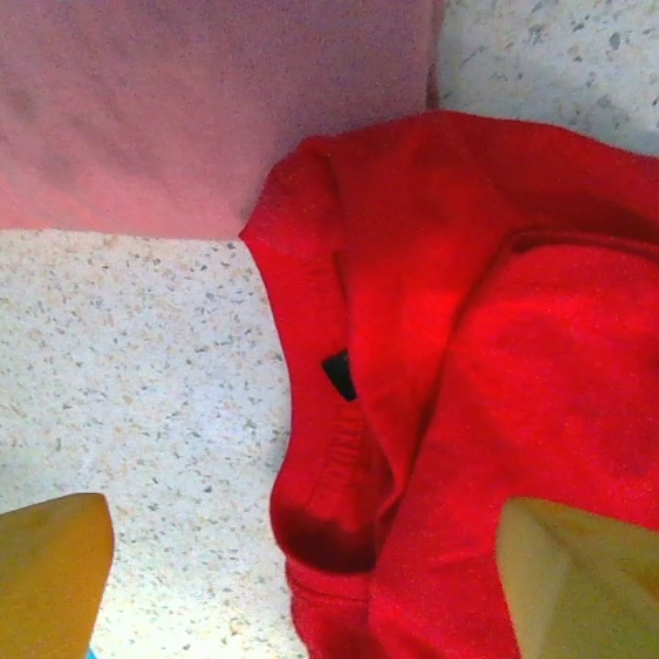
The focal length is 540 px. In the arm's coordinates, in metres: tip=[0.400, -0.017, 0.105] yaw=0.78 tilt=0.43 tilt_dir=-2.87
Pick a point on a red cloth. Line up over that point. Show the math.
Red cloth: at (522, 282)
Spot straight below the gripper: (395, 385)
Error right in the picture: about 0.032 m
Error up in the picture: about 0.032 m
Picture right, in the arm's axes = (cos(yaw), sin(yaw)) = (cos(0.78), sin(0.78)) = (0.711, 0.703)
Picture up, in the arm's axes = (-sin(yaw), cos(yaw)) = (-0.703, 0.711)
Move = error right * picture right + error up * picture up = 0.032 * (0.711, 0.703) + 0.032 * (-0.703, 0.711) = (0.000, 0.045) m
Goal = tip + move = (0.400, -0.017) + (0.000, 0.045) = (0.400, 0.028) m
Distance to move = sqrt(0.000^2 + 0.045^2) = 0.045 m
Already lined up (within 0.02 m)? 0.045 >= 0.02, so no
